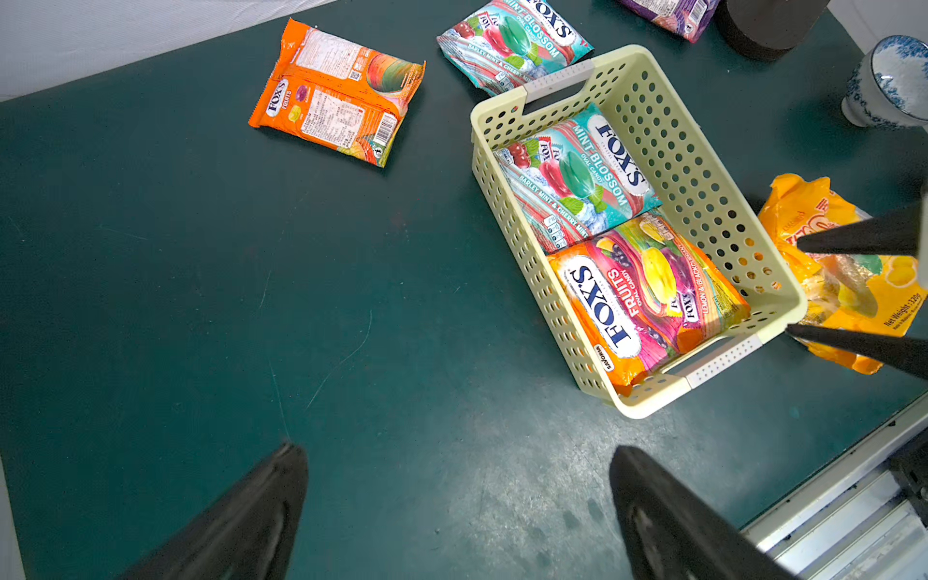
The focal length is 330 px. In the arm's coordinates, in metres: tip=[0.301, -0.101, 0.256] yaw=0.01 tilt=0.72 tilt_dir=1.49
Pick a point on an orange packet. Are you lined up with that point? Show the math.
Orange packet: pixel (340, 89)
Spot straight below the gripper: (440, 396)
Offset right in the picture ≈ -0.118 m
Offset up in the picture ≈ 0.315 m
Picture right, in the arm's axes = (cos(yaw), sin(yaw)) = (cos(0.01), sin(0.01)) = (1.000, 0.010)
Picture up, in the arm's axes = (-sin(yaw), cos(yaw)) = (-0.010, 1.000)
Move = offset right * picture right + offset up * picture up = -0.118 * (1.000, 0.010) + 0.315 * (-0.010, 1.000) = (-0.121, 0.314) m
Target = tip + move = (0.301, -0.101) + (-0.121, 0.314) = (0.180, 0.213) m
Length of the move = sqrt((-0.121)^2 + 0.314^2) = 0.337 m
Lined up (within 0.02 m)? 0.337 >= 0.02, so no
